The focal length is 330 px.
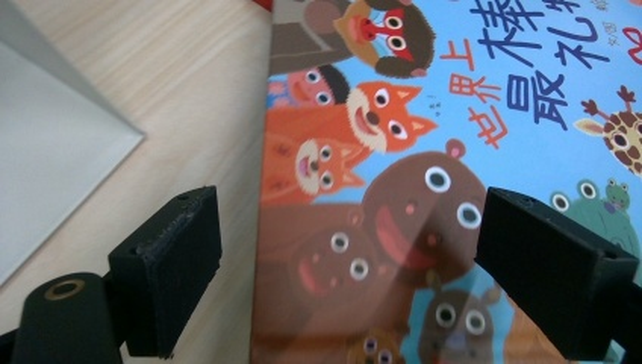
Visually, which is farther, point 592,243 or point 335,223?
point 335,223

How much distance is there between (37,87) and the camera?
137 mm

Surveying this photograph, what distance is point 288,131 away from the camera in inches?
3.91

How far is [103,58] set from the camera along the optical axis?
149mm

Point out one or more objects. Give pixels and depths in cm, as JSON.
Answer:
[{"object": "book", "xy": [455, 152], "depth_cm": 10.5}]

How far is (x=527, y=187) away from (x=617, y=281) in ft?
0.164

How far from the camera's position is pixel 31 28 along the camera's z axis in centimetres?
10.3

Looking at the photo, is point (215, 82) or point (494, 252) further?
point (215, 82)

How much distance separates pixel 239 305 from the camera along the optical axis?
0.411ft

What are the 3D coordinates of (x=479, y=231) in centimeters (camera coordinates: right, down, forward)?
(4.7, 1.5, 9.8)

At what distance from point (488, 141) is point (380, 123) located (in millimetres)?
38

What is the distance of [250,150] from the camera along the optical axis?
146 mm

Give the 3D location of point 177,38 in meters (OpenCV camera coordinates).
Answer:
(-0.069, -0.070, 0.158)

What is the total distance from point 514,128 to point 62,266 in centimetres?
17.0

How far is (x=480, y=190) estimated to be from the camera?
102mm

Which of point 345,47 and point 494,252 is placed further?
point 345,47

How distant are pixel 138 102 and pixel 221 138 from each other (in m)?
0.040

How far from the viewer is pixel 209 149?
0.143 m
